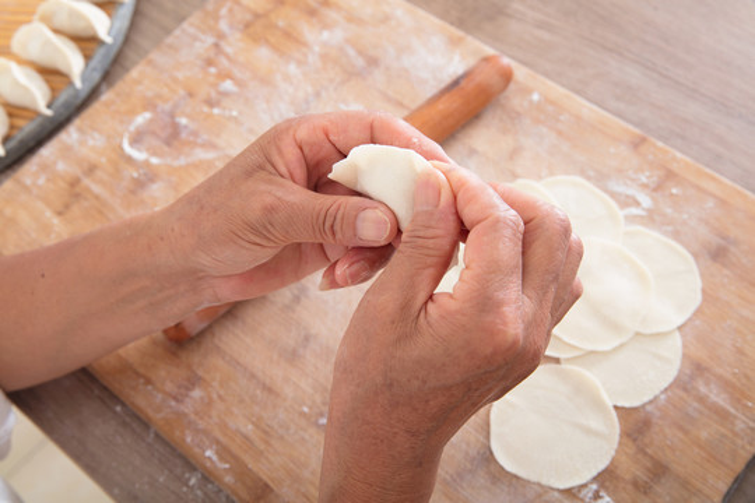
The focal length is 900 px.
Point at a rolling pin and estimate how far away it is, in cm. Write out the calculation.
Location: (425, 122)
Endpoints: (171, 340), (506, 60)
Apparent size = √((506 - 171)² + (340 - 60)²) = 437 px
Physical size ≈ 30.5 cm
Depth = focal length × physical size / apparent size = 900 × 30.5 / 437 = 62.8 cm
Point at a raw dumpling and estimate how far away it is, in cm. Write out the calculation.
Location: (383, 176)
Endpoints: (336, 162), (413, 189)
Apparent size = √((413 - 336)² + (189 - 162)²) = 82 px
Physical size ≈ 4.2 cm
Depth = focal length × physical size / apparent size = 900 × 4.2 / 82 = 46.1 cm
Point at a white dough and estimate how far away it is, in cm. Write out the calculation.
Location: (555, 428)
Endpoints: (491, 438), (617, 418)
Apparent size = √((617 - 491)² + (438 - 418)²) = 128 px
Physical size ≈ 7.8 cm
Depth = focal length × physical size / apparent size = 900 × 7.8 / 128 = 54.8 cm
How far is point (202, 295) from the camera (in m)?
0.56
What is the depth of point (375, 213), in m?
0.46
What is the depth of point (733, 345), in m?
0.57
